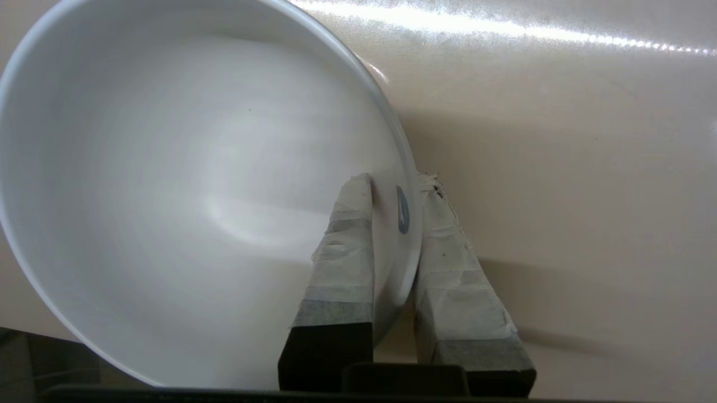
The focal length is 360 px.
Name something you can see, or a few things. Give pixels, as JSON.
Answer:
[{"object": "dish", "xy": [195, 196]}]

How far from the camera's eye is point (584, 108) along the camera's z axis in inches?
5.48

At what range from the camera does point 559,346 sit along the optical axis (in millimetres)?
170

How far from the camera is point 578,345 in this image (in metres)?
0.17

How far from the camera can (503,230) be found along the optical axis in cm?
15.8
